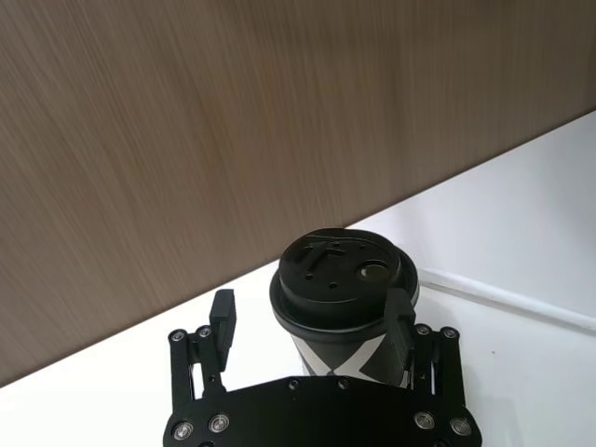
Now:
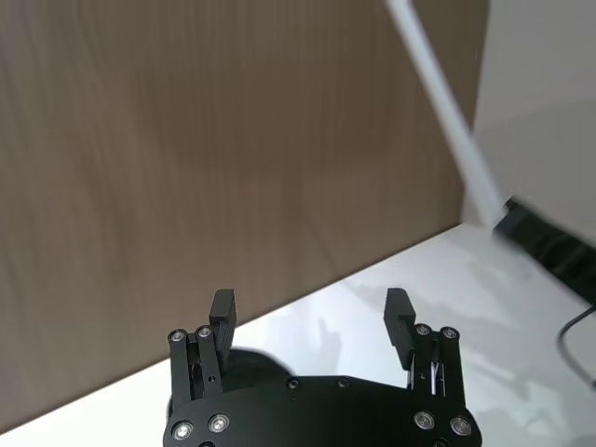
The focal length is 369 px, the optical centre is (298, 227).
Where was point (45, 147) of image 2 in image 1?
[125, 38]
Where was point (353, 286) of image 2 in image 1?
[469, 182]
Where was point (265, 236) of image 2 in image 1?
[364, 127]
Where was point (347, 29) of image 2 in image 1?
out of view
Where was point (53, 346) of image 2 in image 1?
[169, 246]
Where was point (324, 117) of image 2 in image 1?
out of view
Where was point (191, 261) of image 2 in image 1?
[286, 158]
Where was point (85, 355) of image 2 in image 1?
[197, 255]
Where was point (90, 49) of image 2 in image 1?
out of view
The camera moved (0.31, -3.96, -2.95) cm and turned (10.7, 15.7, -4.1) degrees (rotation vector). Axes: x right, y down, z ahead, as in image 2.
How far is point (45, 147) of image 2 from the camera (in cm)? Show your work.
Same point in image 1: (125, 38)
Lens distortion: small
With the camera's turn undone = (125, 38) rotated by (-10.7, -15.7, 4.1) degrees = (17, 77)
Disparity in y = 77 - 147 = -70 px
Pixels from centre = 77 - 227 = -150 px
Depth = (focal length * move down - pixels from centre * move ahead) / disparity = (369 * (-3.96) - (-150) * (-2.95)) / (-70) = (-1461.24 - 442.5) / (-70) = -1903.74 / (-70) = 27.2 cm
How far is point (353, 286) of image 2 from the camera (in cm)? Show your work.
Same point in image 1: (469, 182)
Lens distortion: small
With the camera's turn undone = (469, 182) rotated by (-10.7, -15.7, 4.1) degrees = (357, 260)
Disparity in y = 260 - 286 = -26 px
Pixels from centre = 260 - 227 = 33 px
Depth = (focal length * move down - pixels from centre * move ahead) / disparity = (369 * (-3.96) - 33 * (-2.95)) / (-26) = (-1461.24 - (-97.35)) / (-26) = -1363.89 / (-26) = 52.5 cm
